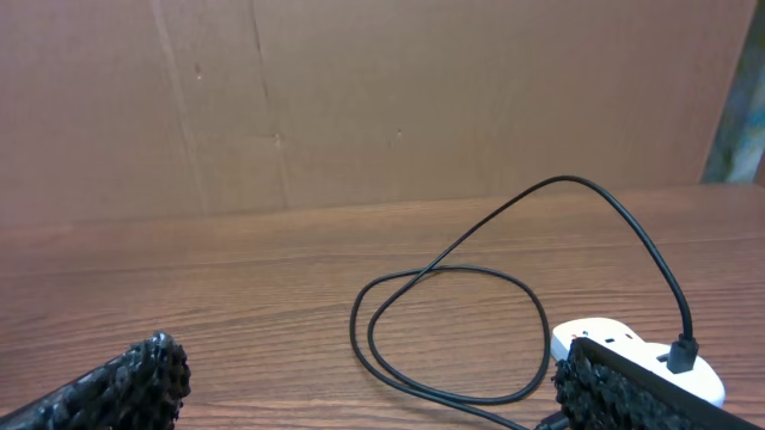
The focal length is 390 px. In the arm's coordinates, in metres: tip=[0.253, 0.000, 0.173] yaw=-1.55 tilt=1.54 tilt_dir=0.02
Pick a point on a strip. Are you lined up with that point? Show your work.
Strip: pixel (604, 329)
Spot straight below the gripper: below the image
Offset right in the image ≈ 0.170 m
Offset up in the image ≈ 0.169 m
Image right, in the arm's axes = (cos(yaw), sin(yaw)) = (cos(-1.55), sin(-1.55)) = (0.021, -1.000)
Image up, in the arm's axes = (-sin(yaw), cos(yaw)) = (1.000, 0.021)
Move = offset right × image right + offset up × image up = 0.170 × (0.021, -1.000) + 0.169 × (1.000, 0.021) = (0.173, -0.166) m
Goal = tip + move = (0.253, 0.000) + (0.173, -0.166) = (0.426, -0.166) m
Distance to move = √(0.173² + (-0.166)²) = 0.240 m
Lined up (within 0.02 m)? 0.240 ≥ 0.02, so no
